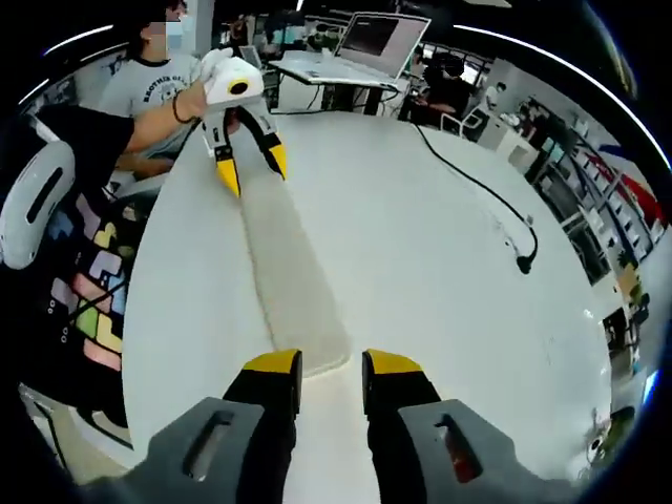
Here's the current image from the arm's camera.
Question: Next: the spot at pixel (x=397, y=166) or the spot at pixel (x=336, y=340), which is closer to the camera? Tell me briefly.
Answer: The spot at pixel (x=336, y=340), it seems.

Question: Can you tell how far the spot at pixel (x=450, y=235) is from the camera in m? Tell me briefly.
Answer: Approximately 0.30 meters.

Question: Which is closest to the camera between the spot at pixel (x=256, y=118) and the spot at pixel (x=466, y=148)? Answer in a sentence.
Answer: The spot at pixel (x=256, y=118) sits closer.

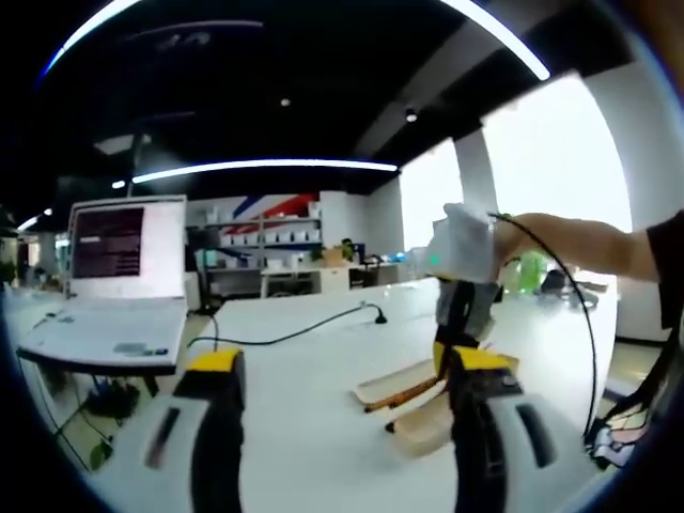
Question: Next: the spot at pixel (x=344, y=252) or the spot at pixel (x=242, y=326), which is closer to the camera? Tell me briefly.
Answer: The spot at pixel (x=242, y=326), it seems.

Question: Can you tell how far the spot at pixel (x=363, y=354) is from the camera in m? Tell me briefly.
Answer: Approximately 0.43 meters.

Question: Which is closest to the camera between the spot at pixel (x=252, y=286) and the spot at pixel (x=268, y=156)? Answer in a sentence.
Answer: The spot at pixel (x=268, y=156) sits closer.

